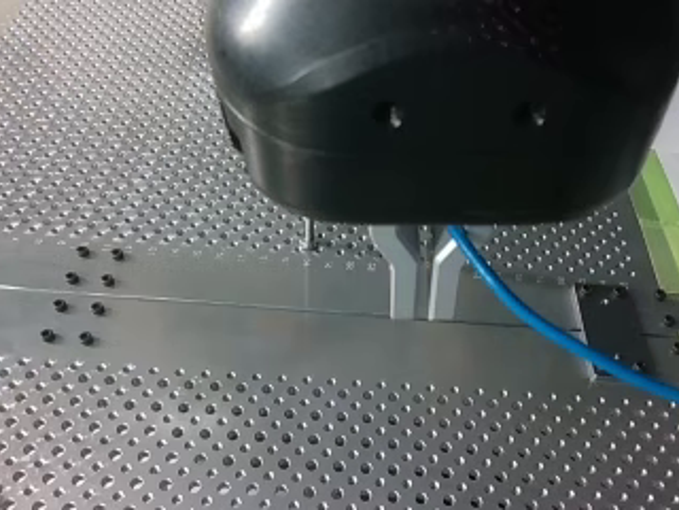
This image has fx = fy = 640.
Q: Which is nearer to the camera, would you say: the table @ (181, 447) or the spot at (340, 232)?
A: table @ (181, 447)
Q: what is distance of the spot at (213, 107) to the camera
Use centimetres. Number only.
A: 74.0
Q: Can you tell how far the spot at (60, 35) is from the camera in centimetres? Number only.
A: 81.5
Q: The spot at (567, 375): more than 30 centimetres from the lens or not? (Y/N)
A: Y
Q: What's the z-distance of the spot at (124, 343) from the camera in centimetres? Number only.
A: 53.0
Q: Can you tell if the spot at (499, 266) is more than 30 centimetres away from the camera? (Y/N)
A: Y
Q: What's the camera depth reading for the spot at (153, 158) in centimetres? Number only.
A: 67.9
